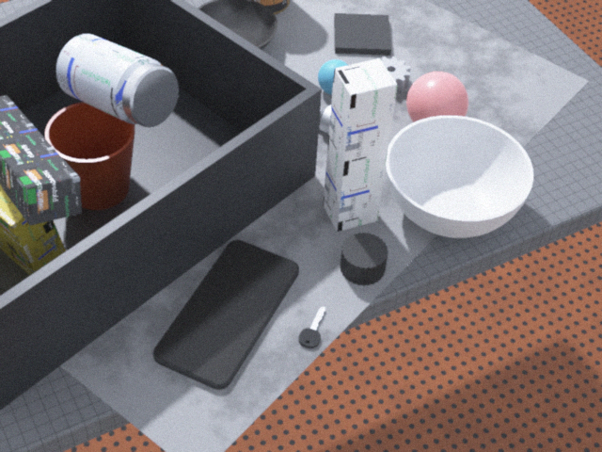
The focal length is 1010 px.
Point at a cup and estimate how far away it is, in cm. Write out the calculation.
Position in the image: (94, 140)
Edge pixels: (75, 104), (125, 197)
Apparent size = sqrt((125 - 75)^2 + (197 - 104)^2) = 106 px
Real size: about 10.4 cm
Distance = focal length * real size / apparent size = 1010 * 10.4 / 106 = 99.1 cm
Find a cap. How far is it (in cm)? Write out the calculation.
Position in the image: (363, 259)
Edge pixels: (360, 284), (367, 234)
Apparent size = sqrt((367 - 360)^2 + (284 - 234)^2) = 50 px
Real size: about 4.9 cm
Distance = focal length * real size / apparent size = 1010 * 4.9 / 50 = 99.0 cm
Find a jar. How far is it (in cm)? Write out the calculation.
Position in the image: (117, 80)
Edge pixels: (59, 57), (175, 105)
Apparent size = sqrt((175 - 59)^2 + (105 - 57)^2) = 126 px
Real size: about 12.3 cm
Distance = focal length * real size / apparent size = 1010 * 12.3 / 126 = 98.6 cm
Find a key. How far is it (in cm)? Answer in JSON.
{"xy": [311, 332], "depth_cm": 92.7}
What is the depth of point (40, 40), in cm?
107.0
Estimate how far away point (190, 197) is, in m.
0.905
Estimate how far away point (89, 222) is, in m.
1.005
